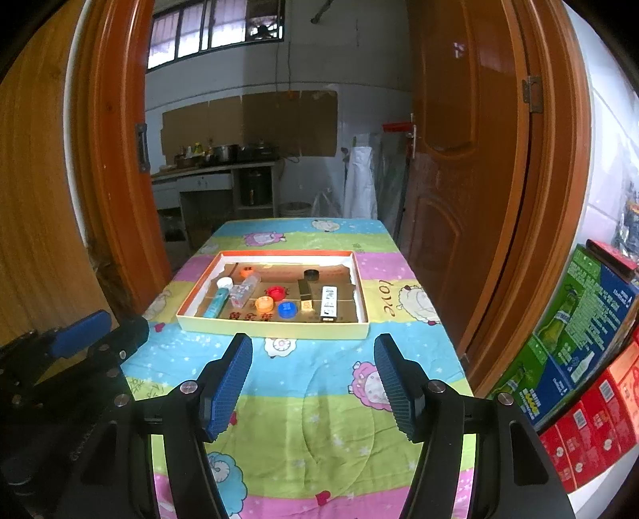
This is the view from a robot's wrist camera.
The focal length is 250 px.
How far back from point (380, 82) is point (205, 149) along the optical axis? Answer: ~0.30 meters
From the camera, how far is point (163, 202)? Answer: ~1.81 meters
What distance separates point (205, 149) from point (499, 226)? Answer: ~2.47 meters
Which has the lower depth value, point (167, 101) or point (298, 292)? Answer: point (298, 292)
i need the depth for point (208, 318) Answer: ~0.34 meters
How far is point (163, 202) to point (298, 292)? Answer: ~2.00 meters
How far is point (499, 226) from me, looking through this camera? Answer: ~0.50 meters
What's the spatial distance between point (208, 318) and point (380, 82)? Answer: ~2.49 meters
